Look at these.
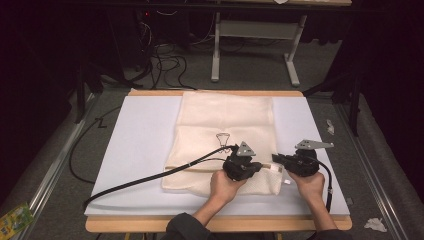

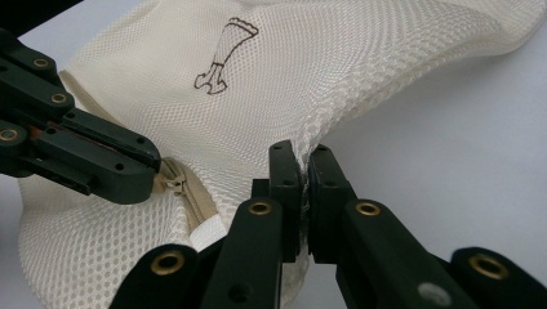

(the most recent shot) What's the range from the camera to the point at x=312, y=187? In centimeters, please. Approx. 8.5 cm
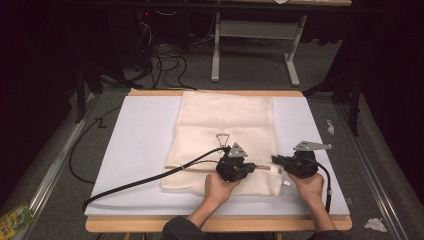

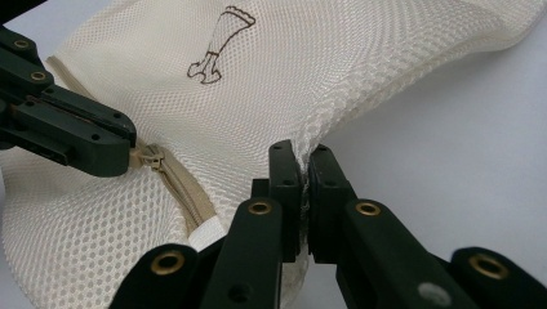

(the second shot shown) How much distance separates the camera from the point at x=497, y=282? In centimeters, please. Approx. 5.0 cm
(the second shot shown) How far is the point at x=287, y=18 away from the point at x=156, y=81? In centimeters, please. Approx. 13.6 cm
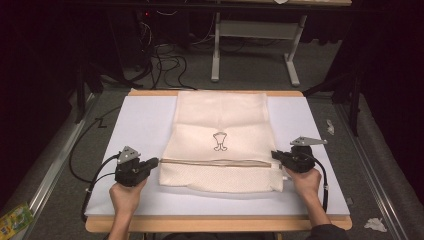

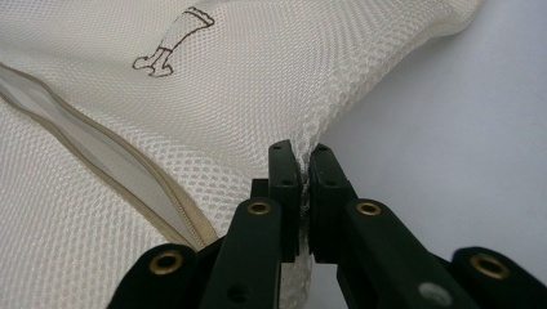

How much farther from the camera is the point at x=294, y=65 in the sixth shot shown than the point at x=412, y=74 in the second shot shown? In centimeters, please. 6.6 cm
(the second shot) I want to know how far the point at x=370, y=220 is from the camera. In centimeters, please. Approx. 6.4 cm
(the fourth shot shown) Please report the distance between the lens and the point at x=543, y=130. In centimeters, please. Approx. 15.9 cm
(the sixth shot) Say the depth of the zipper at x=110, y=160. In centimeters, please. Approx. 14.1 cm
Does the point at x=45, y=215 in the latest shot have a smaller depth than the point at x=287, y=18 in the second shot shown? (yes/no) Yes
